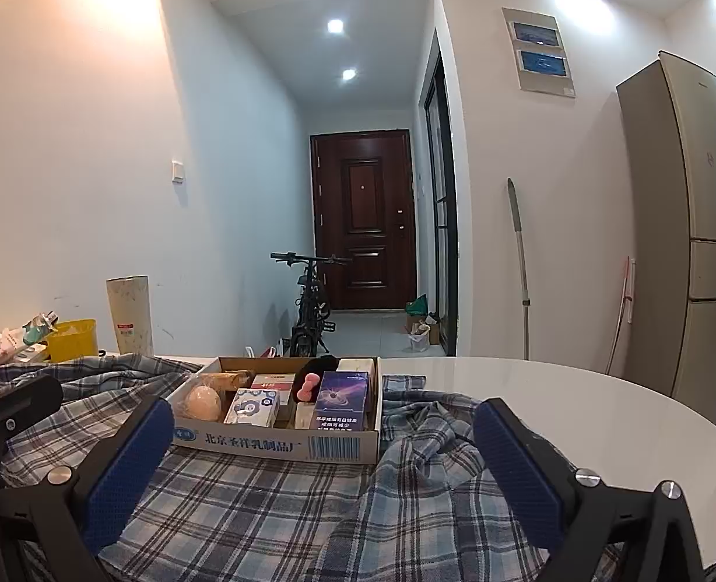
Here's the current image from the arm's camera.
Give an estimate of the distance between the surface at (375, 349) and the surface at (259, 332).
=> 1.04m.
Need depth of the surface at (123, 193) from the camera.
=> 1.01m.
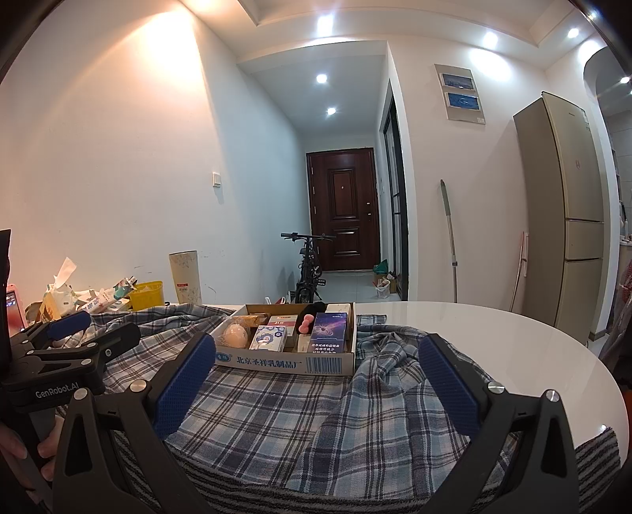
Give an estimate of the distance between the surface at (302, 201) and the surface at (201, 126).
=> 2.62m.
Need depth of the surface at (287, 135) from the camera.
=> 3.00m.
